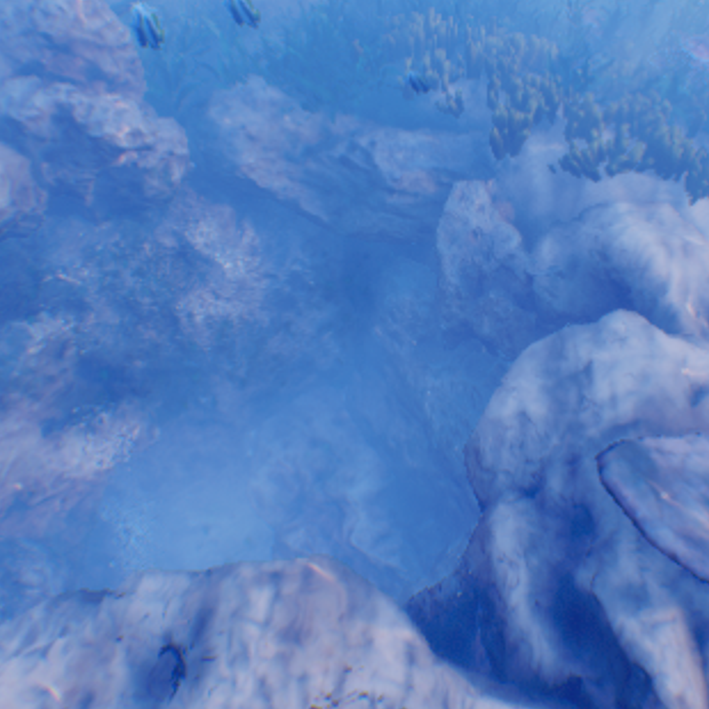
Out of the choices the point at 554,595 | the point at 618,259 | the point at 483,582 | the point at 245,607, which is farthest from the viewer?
the point at 618,259

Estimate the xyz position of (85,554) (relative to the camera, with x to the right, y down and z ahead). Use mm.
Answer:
(-4668, 3482, 14703)

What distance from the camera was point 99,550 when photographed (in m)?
15.0

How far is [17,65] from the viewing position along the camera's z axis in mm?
11320

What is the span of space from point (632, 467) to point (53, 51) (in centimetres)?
1003

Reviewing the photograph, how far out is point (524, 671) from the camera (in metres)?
7.39

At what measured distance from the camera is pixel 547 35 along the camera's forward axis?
14.2m

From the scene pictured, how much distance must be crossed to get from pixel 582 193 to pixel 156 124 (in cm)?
685

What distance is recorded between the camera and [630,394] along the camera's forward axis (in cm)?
833

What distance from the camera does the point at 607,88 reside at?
13.0 m

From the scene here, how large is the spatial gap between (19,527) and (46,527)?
0.38 meters

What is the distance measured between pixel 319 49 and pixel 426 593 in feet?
32.7

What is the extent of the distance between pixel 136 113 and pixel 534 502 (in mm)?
7537

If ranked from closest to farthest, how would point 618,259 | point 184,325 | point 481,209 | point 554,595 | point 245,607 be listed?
point 245,607, point 554,595, point 618,259, point 481,209, point 184,325

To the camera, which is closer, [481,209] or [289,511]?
[481,209]

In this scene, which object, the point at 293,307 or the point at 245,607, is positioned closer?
the point at 245,607

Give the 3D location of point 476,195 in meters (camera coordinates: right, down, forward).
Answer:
(1.96, -2.53, 11.16)

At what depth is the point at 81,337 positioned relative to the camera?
40.2 feet

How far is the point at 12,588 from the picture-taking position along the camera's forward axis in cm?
1122

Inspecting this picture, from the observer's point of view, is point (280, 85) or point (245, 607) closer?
point (245, 607)

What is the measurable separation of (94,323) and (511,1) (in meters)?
11.3

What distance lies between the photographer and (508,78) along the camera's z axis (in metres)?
12.2

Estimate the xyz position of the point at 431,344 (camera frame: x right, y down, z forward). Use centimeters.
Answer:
(143, -23, 1293)
